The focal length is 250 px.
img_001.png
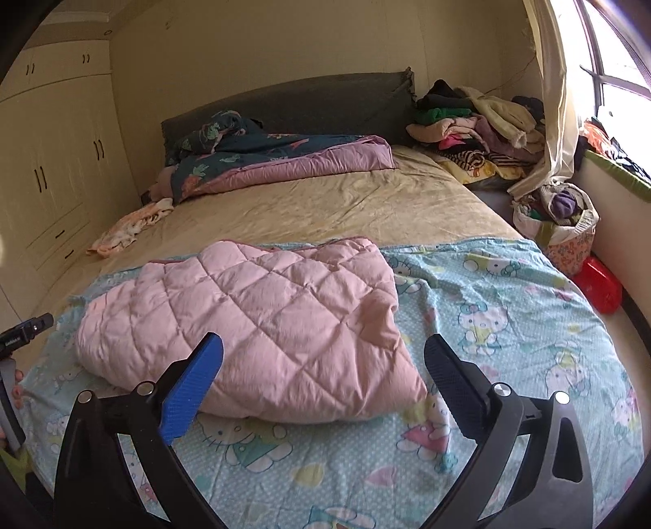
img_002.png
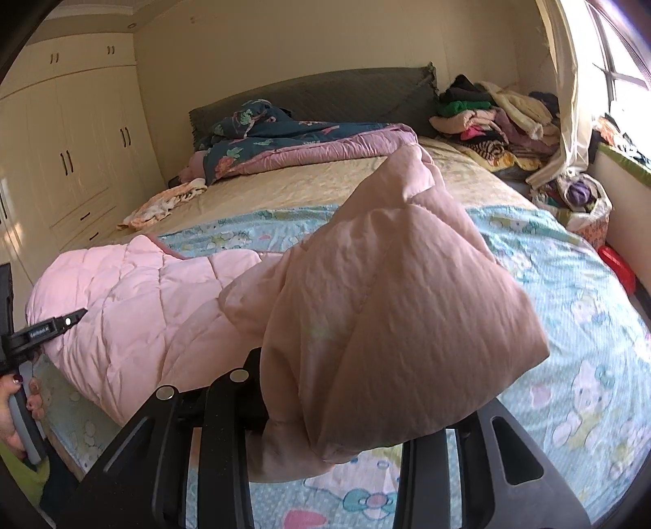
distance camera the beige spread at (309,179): 935 mm
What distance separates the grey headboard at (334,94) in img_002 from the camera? 1610 mm
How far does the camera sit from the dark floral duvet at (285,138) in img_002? 1233 mm
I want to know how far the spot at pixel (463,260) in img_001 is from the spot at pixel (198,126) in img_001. 2091 mm
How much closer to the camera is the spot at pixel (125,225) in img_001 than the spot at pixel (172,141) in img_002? 1165 mm
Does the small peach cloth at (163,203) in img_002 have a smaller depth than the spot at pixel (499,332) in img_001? no
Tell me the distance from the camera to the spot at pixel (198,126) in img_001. 1622 mm
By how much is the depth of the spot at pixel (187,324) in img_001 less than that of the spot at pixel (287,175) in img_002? 808 mm
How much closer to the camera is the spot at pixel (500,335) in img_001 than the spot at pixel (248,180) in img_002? 854 mm
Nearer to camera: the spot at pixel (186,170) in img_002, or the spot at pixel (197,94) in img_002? the spot at pixel (186,170) in img_002
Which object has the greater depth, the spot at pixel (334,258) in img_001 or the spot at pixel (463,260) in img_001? the spot at pixel (463,260) in img_001
